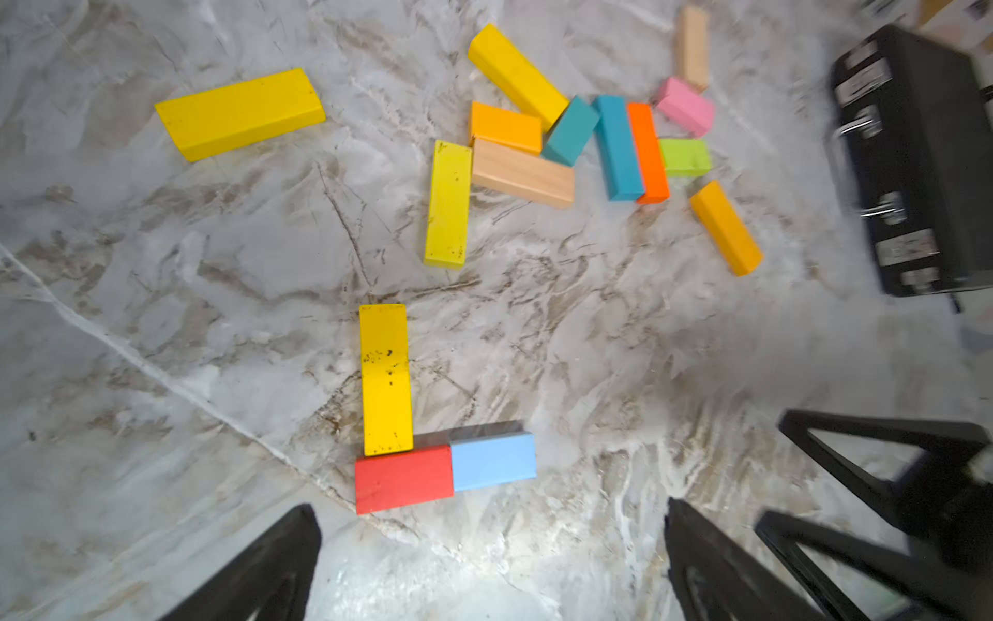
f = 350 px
- distance, fingertips to the long yellow block at (494, 55): 0.32 metres
- estimated depth of the short blue block at (494, 460): 0.24 metres
